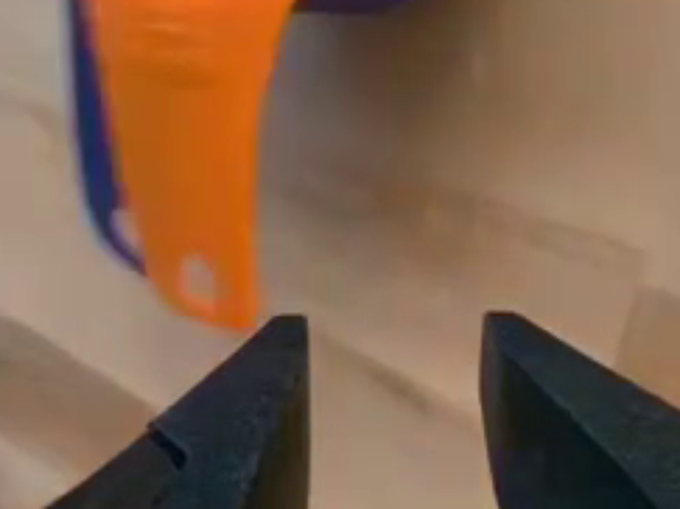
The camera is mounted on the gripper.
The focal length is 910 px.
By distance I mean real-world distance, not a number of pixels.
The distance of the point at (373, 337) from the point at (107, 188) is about 0.068 m.
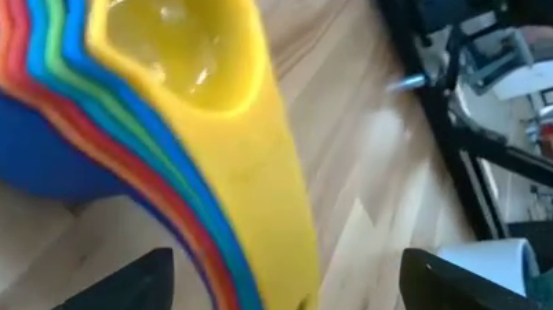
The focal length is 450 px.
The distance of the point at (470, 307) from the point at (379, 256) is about 0.268 m.
